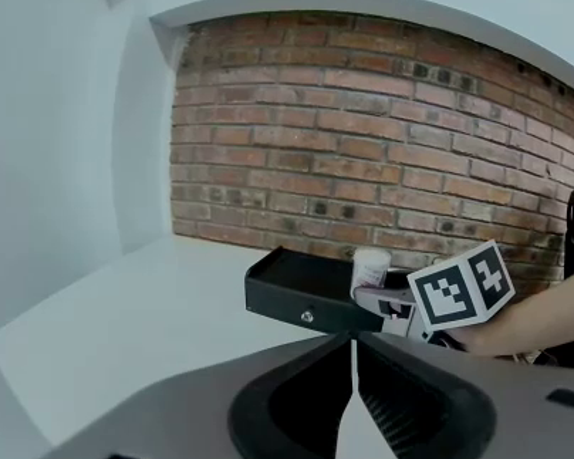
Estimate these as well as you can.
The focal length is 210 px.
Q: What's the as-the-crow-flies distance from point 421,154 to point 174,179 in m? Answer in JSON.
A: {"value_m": 0.750}
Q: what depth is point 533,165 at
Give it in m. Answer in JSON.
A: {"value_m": 0.351}
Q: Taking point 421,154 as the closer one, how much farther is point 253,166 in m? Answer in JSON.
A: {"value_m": 0.142}
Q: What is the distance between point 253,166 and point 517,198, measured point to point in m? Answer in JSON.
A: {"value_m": 0.794}
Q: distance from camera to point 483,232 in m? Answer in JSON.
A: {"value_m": 0.455}
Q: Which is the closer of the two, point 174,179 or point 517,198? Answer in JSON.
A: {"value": "point 517,198"}
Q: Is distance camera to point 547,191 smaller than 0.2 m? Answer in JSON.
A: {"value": false}
